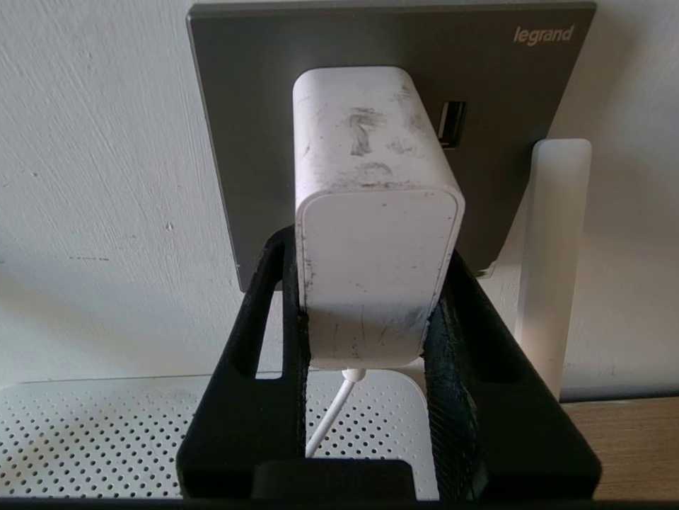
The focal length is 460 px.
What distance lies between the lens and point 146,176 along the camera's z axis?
13.7 centimetres

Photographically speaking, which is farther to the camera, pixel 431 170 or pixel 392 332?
pixel 392 332

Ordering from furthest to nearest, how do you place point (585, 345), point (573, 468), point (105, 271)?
1. point (585, 345)
2. point (105, 271)
3. point (573, 468)

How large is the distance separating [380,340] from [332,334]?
1.2cm

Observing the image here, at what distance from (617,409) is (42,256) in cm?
26.9

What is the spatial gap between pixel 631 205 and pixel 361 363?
0.12 meters

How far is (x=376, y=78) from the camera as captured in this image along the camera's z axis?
0.11m

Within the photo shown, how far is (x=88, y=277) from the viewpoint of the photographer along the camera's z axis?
0.550ft

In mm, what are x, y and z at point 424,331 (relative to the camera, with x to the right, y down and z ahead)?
(20, 18, 111)

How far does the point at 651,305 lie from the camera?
0.21 m

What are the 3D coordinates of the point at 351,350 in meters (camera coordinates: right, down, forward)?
(0.003, 0.024, 0.116)

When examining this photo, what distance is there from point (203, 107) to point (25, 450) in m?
0.18

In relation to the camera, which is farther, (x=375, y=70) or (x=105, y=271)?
(x=105, y=271)

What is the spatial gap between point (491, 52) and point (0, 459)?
0.804 feet

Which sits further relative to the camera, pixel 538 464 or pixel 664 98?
pixel 664 98

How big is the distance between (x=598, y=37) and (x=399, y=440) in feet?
0.54

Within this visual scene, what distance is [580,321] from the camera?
0.21 meters

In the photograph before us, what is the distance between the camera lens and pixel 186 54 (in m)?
0.11

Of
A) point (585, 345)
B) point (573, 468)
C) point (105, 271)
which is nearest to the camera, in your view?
point (573, 468)

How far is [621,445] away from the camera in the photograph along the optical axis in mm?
221

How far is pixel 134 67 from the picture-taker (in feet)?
0.37

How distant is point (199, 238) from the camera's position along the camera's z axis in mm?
157

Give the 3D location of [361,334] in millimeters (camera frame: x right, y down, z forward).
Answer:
(5, 19, 112)
